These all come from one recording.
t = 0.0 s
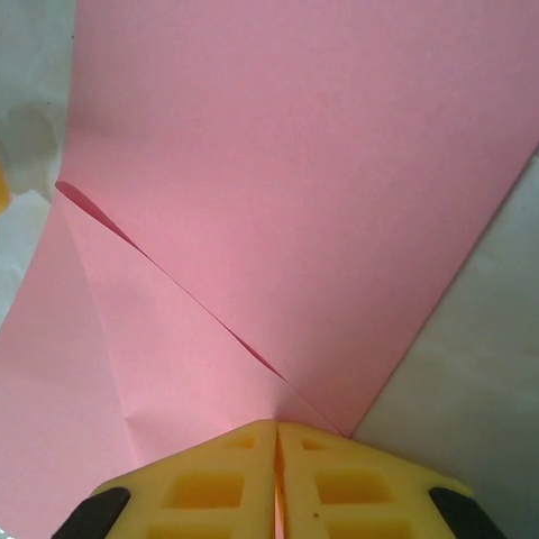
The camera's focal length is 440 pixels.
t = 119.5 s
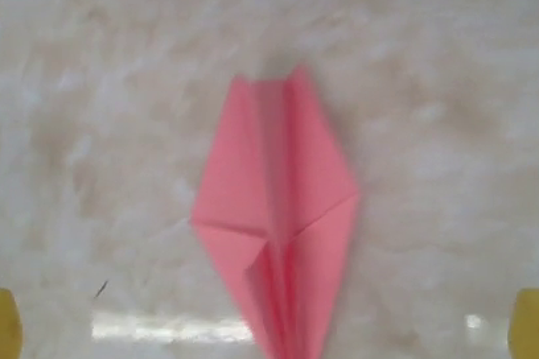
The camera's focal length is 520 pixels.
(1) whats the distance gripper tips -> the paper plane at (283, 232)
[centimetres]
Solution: 21.6
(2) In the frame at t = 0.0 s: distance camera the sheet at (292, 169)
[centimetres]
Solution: 7.3
